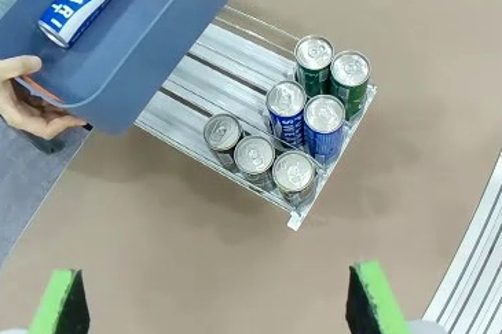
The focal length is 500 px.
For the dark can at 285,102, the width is 43 mm.
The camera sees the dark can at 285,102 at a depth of 617 mm.
